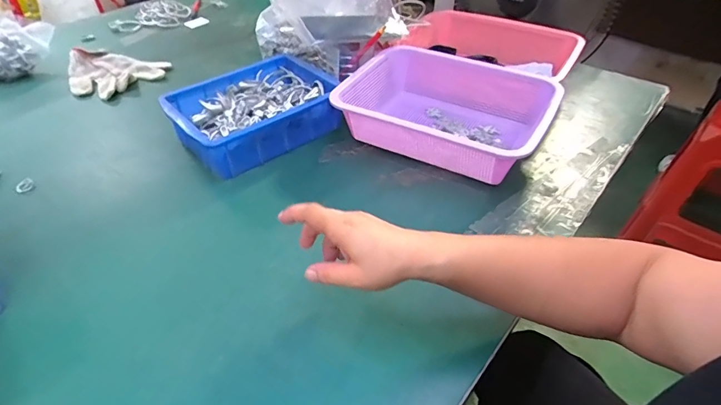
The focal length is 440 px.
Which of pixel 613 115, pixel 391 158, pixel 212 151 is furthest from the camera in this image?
pixel 613 115

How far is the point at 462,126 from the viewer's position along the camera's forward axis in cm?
71.7

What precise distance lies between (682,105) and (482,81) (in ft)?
7.006

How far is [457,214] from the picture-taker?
0.584m

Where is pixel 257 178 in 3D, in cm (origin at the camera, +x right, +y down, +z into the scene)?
(-15.2, -3.5, 64.7)

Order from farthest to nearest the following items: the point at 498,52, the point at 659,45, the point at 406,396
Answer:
the point at 659,45, the point at 498,52, the point at 406,396

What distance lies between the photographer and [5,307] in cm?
47.5

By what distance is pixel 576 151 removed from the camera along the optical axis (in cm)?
67.5

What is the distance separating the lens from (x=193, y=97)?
690 millimetres

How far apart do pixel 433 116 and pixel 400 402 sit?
1.568 ft

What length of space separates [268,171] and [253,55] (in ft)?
1.187

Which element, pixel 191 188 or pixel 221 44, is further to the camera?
pixel 221 44

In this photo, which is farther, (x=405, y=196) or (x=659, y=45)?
(x=659, y=45)

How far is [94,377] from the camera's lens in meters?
0.413

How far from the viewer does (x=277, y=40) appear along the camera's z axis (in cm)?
80.0

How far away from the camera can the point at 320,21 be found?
726 mm

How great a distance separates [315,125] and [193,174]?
0.654 feet

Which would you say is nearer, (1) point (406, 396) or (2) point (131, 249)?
(1) point (406, 396)

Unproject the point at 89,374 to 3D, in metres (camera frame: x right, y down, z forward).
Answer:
(-0.257, 0.163, 0.416)

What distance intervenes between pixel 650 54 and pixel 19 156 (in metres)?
2.396

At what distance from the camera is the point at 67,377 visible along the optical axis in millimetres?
412

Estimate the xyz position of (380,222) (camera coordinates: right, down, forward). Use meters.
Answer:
(0.019, 0.019, 0.418)

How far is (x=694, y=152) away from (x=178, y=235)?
4.565 ft
